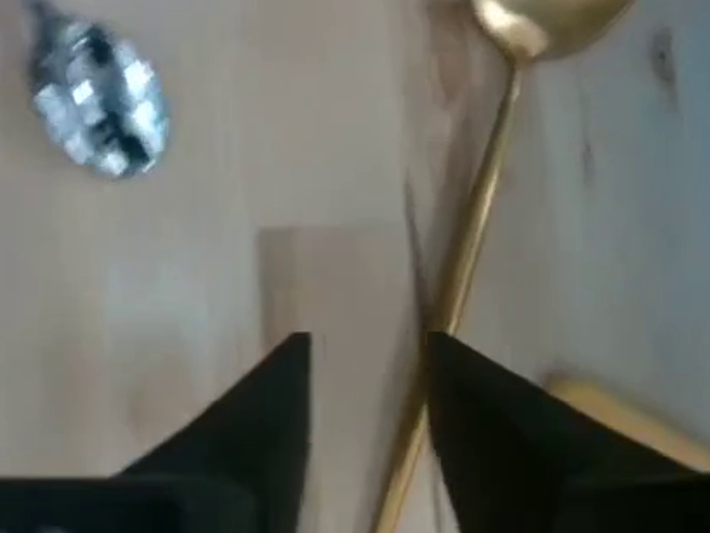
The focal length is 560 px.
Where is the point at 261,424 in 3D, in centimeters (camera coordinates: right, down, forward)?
(-1.2, 1.9, 6.9)

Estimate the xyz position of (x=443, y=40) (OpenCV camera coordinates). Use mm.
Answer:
(26, -66, 167)

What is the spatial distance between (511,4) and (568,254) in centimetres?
7.2

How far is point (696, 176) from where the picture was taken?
175 millimetres

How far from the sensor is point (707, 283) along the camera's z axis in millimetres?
173

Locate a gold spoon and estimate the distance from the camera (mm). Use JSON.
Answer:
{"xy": [485, 184], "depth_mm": 164}

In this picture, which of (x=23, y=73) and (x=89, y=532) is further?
(x=23, y=73)

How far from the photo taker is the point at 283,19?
0.526 ft

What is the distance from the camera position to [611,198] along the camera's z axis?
0.17m

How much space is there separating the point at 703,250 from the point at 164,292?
0.16 m

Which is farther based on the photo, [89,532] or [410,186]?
[410,186]

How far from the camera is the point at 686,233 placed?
174mm

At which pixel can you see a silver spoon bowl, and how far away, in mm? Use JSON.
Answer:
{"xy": [106, 96], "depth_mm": 147}

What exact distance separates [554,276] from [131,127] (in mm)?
126

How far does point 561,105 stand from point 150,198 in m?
0.12

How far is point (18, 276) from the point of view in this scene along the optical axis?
146 millimetres

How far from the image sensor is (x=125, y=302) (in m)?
0.15

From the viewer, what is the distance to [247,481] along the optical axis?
0.186 feet

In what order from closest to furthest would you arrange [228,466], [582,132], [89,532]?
[89,532], [228,466], [582,132]
